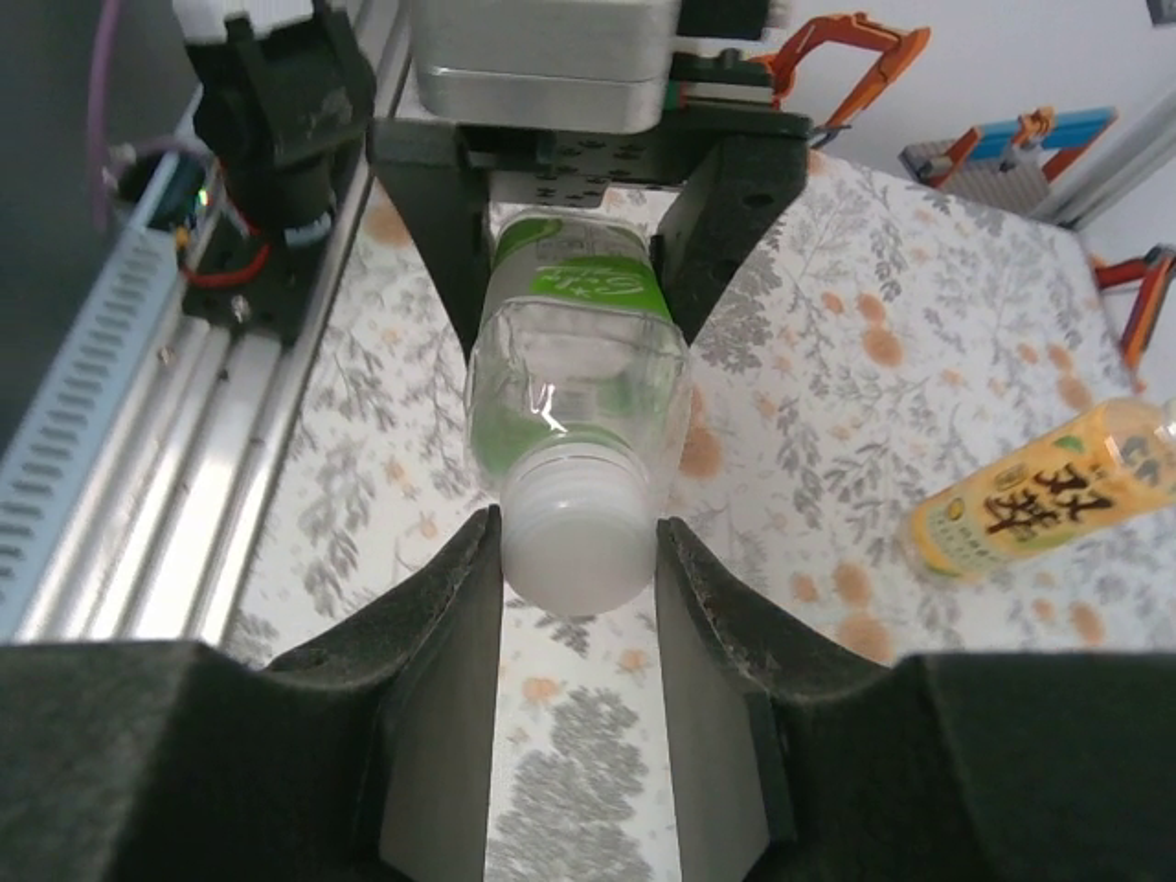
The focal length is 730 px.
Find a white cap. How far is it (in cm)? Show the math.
Location: (577, 513)
Edges: (578, 443), (578, 614)
Apparent size = 614 - 443 = 171 px
True size ≈ 3.5 cm
Distance = focal length × true size / apparent size = 730 × 3.5 / 171 = 14.9 cm
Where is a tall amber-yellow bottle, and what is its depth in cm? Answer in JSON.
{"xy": [1099, 469], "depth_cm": 37.6}
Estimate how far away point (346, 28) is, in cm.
38.4
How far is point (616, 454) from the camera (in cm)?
15.3
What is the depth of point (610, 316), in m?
0.180
